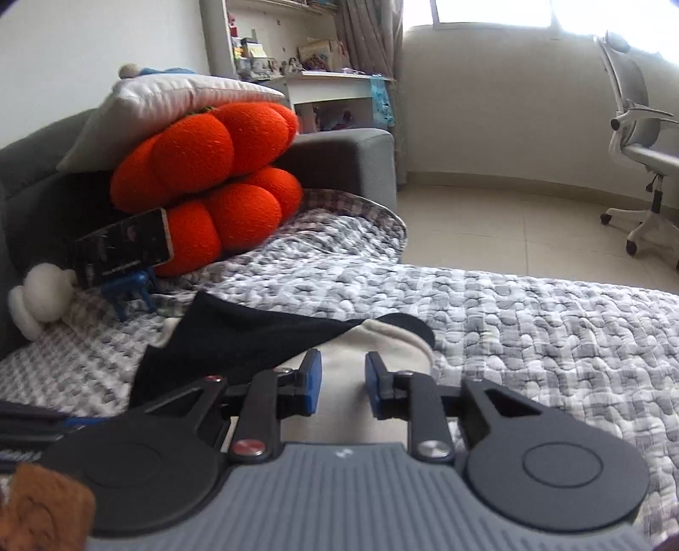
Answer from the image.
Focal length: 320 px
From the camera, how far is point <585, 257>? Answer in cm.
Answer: approx. 103.4 cm
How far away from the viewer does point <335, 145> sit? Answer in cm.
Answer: approx. 56.0 cm
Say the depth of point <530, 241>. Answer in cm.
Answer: approx. 120.8 cm
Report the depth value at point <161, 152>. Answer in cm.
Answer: approx. 37.1 cm
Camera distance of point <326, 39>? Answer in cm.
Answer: approx. 157.9 cm
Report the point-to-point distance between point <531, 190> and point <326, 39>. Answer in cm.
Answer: approx. 161.8 cm
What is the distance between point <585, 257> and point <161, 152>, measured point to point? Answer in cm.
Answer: approx. 145.1 cm
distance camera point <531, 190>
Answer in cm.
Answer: approx. 166.7 cm
